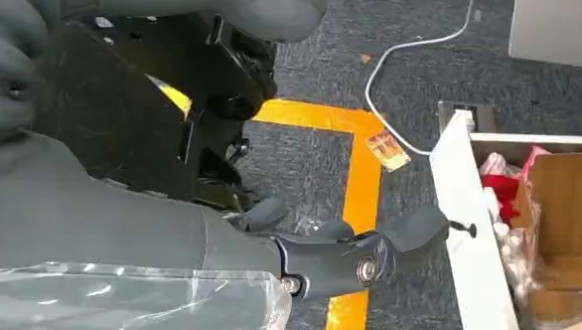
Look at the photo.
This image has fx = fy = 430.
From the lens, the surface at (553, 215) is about 0.62 m away.
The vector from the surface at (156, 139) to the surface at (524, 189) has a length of 0.57 m.
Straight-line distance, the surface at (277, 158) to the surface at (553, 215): 0.50 m.
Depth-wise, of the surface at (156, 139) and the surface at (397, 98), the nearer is the surface at (156, 139).
